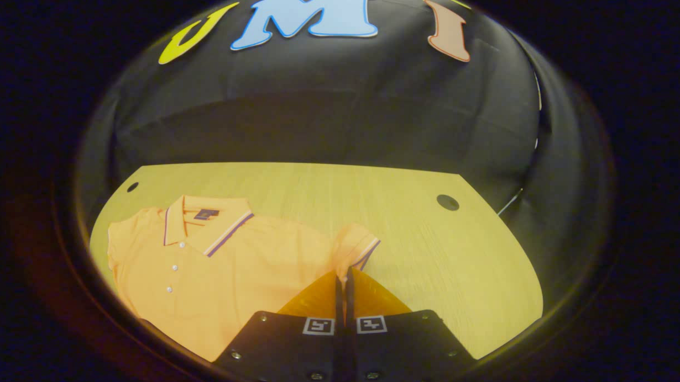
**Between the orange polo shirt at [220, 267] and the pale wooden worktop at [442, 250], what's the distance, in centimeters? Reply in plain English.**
Estimated: 29 cm.

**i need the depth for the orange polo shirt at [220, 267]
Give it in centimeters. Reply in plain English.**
Its depth is about 16 cm.

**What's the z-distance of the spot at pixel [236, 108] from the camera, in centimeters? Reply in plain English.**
It's roughly 31 cm from the lens.

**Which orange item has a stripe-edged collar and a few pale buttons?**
Shirt

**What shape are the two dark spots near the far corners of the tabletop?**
Round or oval

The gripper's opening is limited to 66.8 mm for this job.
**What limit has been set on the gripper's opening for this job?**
The gripper's opening is limited to 66.8 mm.

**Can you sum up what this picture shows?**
A gripper is positioned over an orange polo shirt lying on a pale wooden table, with a black cloth backdrop and large colourful letters behind it.

